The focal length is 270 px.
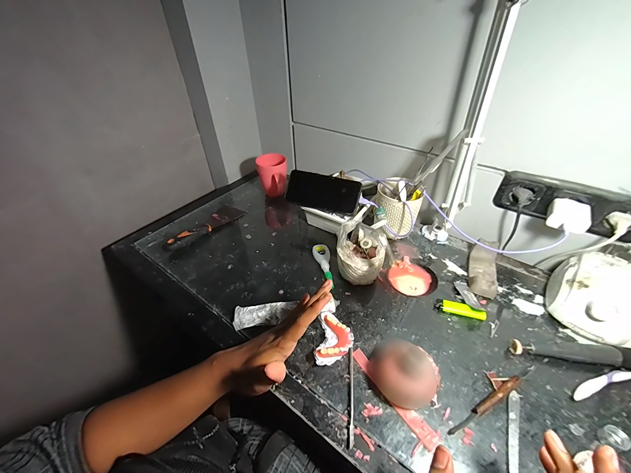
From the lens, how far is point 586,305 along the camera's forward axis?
0.412m

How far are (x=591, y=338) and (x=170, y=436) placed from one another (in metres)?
0.634

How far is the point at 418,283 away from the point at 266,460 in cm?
30.7

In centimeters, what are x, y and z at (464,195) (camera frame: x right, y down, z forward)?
(28.8, -7.8, 51.5)

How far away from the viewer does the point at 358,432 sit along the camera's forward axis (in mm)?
339

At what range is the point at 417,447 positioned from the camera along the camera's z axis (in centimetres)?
32.7

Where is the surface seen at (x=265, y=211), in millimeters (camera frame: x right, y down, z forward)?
(-132, -65, 699)

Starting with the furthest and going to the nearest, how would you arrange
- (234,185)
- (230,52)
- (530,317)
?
(234,185), (230,52), (530,317)

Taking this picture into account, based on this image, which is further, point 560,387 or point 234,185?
point 234,185

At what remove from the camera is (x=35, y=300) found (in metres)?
0.597

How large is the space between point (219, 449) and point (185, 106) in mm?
716

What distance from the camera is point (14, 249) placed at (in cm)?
51.7

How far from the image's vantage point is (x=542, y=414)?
35.0 centimetres

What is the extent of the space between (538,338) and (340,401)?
1.101 feet

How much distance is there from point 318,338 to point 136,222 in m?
0.582

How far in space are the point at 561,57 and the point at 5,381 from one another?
154.3cm

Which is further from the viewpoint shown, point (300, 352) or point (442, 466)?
point (300, 352)

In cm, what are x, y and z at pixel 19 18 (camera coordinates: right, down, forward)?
(-40.8, -30.1, 36.7)

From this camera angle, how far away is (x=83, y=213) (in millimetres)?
595

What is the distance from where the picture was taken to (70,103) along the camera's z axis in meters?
0.494

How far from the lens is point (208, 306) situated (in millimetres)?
483

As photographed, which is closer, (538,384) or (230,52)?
(538,384)

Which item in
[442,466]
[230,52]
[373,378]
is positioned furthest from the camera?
[230,52]
